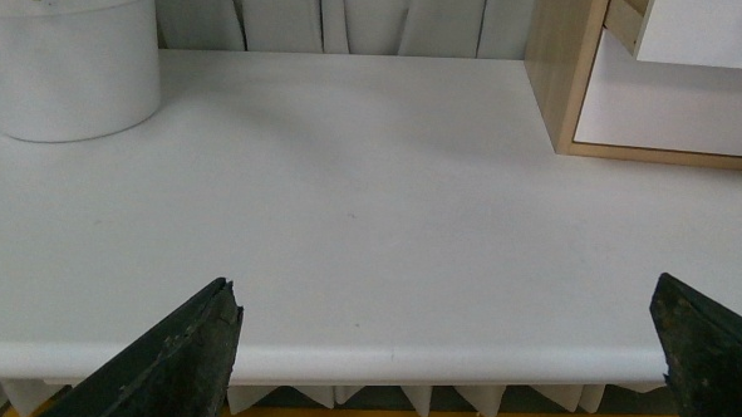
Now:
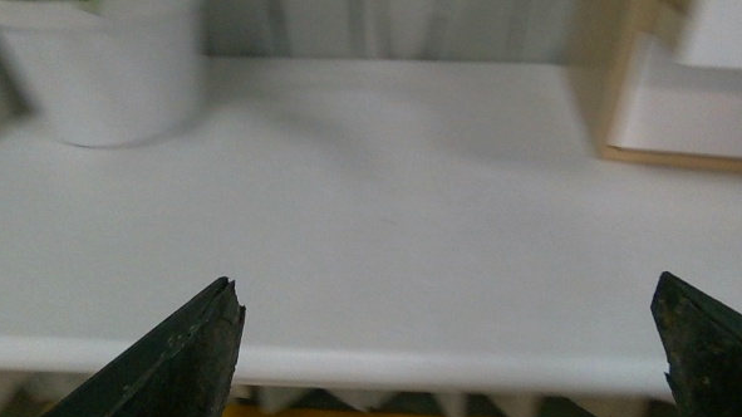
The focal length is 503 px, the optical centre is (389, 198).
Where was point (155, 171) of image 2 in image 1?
[110, 168]
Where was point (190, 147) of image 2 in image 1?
[147, 143]
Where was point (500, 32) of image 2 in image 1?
[462, 27]
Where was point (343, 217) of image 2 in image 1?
[308, 214]
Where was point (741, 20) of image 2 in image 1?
[694, 18]
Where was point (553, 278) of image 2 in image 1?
[518, 270]
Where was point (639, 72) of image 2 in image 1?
[598, 67]
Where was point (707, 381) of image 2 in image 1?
on the gripper
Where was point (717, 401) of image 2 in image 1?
on the gripper
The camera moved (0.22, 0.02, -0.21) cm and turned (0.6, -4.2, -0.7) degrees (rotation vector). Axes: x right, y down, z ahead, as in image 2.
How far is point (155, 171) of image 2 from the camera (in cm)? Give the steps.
Same point in image 1: (110, 168)
Lens distortion: small
Corrected for the turn = (110, 168) rotated by (-0.6, 4.2, 0.7) degrees = (157, 171)
Parallax in x = 157 − 155 = 2 px, too small to triangulate
Estimated depth ≈ 43.0 cm
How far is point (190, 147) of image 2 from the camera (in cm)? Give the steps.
Same point in image 1: (147, 143)
Lens distortion: small
Corrected for the turn = (147, 143) rotated by (-0.6, 4.2, 0.7) degrees = (192, 147)
Parallax in x = 192 − 190 = 2 px, too small to triangulate
Estimated depth ≈ 46.5 cm
